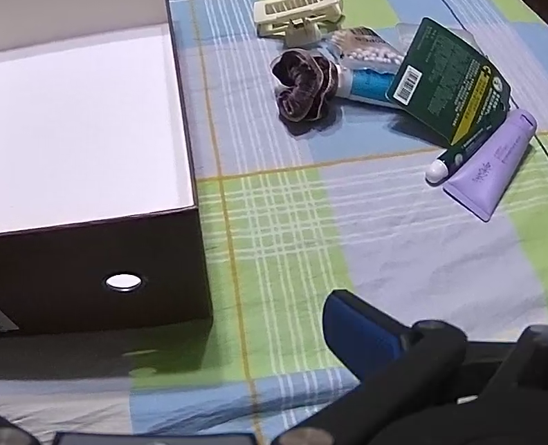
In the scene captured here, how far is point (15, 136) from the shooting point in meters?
0.412

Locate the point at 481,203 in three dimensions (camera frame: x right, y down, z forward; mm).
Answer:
(166, -11, 388)

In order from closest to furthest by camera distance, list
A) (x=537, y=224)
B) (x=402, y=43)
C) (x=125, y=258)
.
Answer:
1. (x=125, y=258)
2. (x=537, y=224)
3. (x=402, y=43)

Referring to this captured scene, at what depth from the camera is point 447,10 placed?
548 mm

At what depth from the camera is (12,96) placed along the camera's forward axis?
441 mm

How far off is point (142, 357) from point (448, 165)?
0.269m

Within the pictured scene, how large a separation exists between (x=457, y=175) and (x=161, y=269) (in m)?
0.254

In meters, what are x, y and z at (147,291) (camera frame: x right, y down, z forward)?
(-0.070, 0.040, 0.283)

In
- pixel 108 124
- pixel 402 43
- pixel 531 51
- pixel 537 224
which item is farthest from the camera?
pixel 531 51

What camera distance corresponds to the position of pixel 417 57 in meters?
0.414

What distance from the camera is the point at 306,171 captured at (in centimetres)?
40.4

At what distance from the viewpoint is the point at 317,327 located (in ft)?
1.085

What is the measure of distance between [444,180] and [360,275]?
11.5 cm

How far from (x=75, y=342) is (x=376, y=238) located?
0.723ft

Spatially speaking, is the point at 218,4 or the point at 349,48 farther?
the point at 218,4

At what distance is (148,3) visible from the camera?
19.09 inches

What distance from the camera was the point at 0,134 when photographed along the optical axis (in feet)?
1.359

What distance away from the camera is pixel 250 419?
29.1 centimetres

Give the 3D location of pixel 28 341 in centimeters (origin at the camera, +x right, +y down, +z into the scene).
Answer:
(-15.7, 8.2, 30.7)

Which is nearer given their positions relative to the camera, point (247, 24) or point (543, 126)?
point (543, 126)

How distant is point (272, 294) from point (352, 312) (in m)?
0.223

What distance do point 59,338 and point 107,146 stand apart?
174 millimetres

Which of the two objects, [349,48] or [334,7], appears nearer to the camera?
[349,48]
